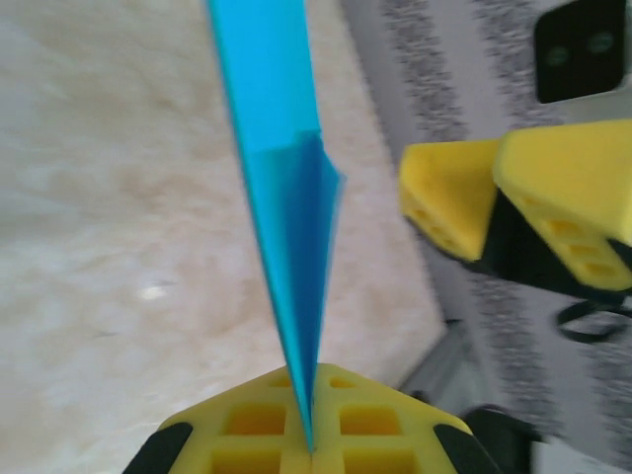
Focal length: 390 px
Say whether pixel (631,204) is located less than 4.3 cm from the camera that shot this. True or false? False
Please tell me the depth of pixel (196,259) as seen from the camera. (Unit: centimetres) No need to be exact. About 31 cm
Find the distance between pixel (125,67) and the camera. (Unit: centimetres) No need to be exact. About 30 cm
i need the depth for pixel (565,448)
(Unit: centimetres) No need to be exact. About 33 cm
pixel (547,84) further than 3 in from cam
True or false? True
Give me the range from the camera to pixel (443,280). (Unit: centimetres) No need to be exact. About 69 cm
